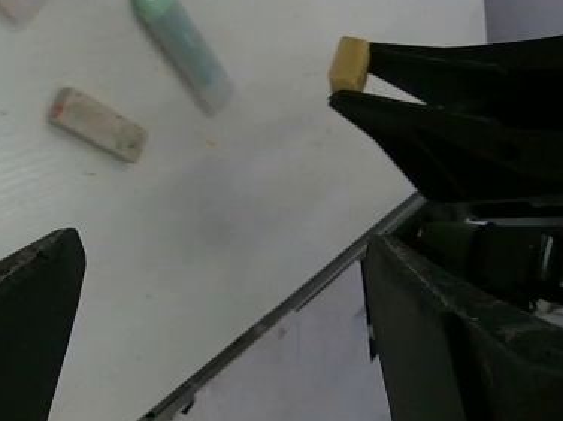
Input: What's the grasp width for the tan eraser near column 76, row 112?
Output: 2.0 cm
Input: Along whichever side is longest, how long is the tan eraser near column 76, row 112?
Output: 5.5 cm
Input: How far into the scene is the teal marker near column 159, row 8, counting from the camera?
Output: 32.6 cm
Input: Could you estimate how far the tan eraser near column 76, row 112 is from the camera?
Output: 29.6 cm
